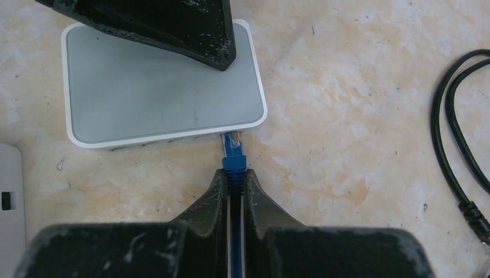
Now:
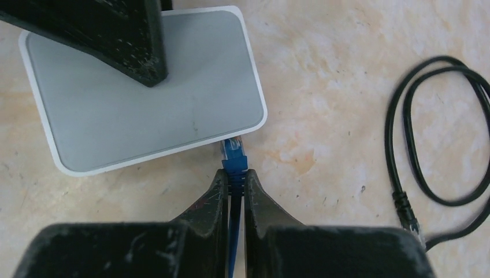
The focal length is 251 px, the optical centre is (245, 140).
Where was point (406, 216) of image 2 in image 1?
[482, 228]
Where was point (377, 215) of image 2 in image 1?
[448, 232]
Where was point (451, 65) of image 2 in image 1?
[486, 58]
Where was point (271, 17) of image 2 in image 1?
[294, 60]
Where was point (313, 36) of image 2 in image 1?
[338, 67]
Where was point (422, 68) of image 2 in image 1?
[457, 68]
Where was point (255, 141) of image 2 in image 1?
[306, 182]
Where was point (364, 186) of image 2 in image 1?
[425, 204]
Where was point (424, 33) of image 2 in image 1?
[447, 33]
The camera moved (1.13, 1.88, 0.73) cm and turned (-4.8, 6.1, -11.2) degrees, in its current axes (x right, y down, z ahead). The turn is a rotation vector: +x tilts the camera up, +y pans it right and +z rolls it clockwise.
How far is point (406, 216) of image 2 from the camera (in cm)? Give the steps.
In image 1: (482, 228)
Lens distortion: small
With the camera's turn undone = (482, 228) rotated by (4.8, -6.1, 11.2) degrees = (413, 236)
Shift in y = 236 - 216 = 20 px
Pixels from centre = 236 - 140 = 96 px
Depth = (focal length × move down - pixels from centre × move ahead) / shift = (251 × 1.88 - 96 × 0.73) / 20 = (471.88 - 70.08) / 20 = 401.8 / 20 = 20.1 cm
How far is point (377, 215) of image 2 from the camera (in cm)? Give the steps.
In image 1: (448, 232)
Lens distortion: small
With the camera's turn undone = (448, 232) rotated by (4.8, -6.1, 11.2) degrees = (385, 235)
Shift in y = 235 - 215 = 20 px
Pixels from centre = 235 - 140 = 95 px
Depth = (focal length × move down - pixels from centre × move ahead) / shift = (251 × 1.88 - 95 × 0.73) / 20 = (471.88 - 69.35) / 20 = 402.53 / 20 = 20.1 cm
